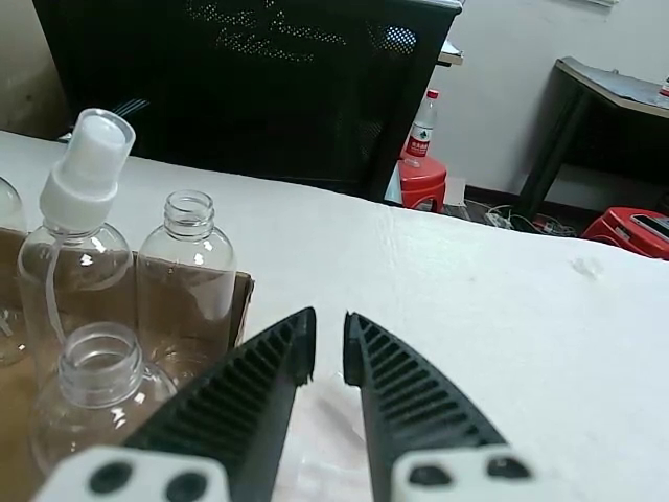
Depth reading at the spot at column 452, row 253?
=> It's about 43.5 centimetres away.
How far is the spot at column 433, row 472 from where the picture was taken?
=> Its depth is about 7.6 centimetres.
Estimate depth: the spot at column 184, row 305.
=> Roughly 22.1 centimetres from the viewpoint.
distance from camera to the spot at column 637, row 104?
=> 165.5 centimetres or so.
